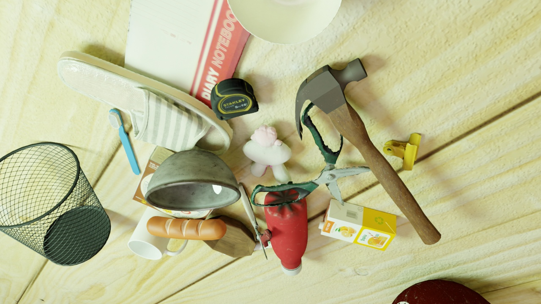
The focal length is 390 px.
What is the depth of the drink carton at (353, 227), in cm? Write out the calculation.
Edges: (324, 216), (395, 234)
True size across the line of sight ≈ 13.0 cm
Size in pixels = √((395 − 324)² + (234 − 216)²) = 73 px
Depth = focal length × true size ÷ size in pixels = 390 × 13.0 ÷ 73 = 69.5 cm
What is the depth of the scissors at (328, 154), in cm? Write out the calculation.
Edges: (313, 105), (251, 203)
True size across the line of sight ≈ 17.4 cm
Size in pixels = √((313 − 251)² + (203 − 105)²) = 116 px
Depth = focal length × true size ÷ size in pixels = 390 × 17.4 ÷ 116 = 58.5 cm
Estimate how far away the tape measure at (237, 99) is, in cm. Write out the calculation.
Edges: (210, 103), (253, 92)
True size across the line of sight ≈ 6.1 cm
Size in pixels = √((253 − 210)² + (103 − 92)²) = 44 px
Depth = focal length × true size ÷ size in pixels = 390 × 6.1 ÷ 44 = 54.1 cm
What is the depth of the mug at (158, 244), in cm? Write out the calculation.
Edges: (136, 226), (183, 249)
True size across the line of sight ≈ 11.1 cm
Size in pixels = √((183 − 136)² + (249 − 226)²) = 52 px
Depth = focal length × true size ÷ size in pixels = 390 × 11.1 ÷ 52 = 83.2 cm
